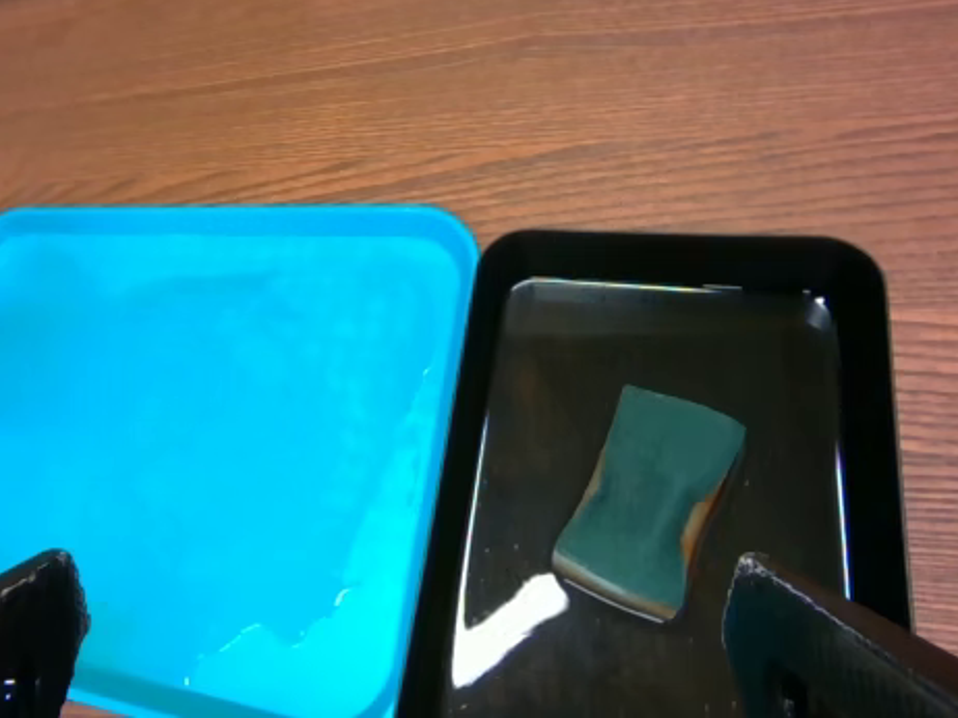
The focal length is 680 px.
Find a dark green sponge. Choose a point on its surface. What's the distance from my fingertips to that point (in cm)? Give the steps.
Where the fingertips would meet: pixel (398, 589), depth ≈ 9.5 cm
Dark green sponge: pixel (645, 499), depth ≈ 29.3 cm
Ahead = object depth − fingertip depth = 29.3 − 9.5 = 19.8 cm
Right of the fingertips ≈ 10.7 cm
Down from the fingertips ≈ 3.4 cm
Distance = √(ahead² + right² + down²) = √(19.8² + 10.7² + 3.4²) = 22.8 cm
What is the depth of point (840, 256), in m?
0.31
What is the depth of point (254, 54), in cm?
55.3
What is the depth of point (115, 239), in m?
0.50
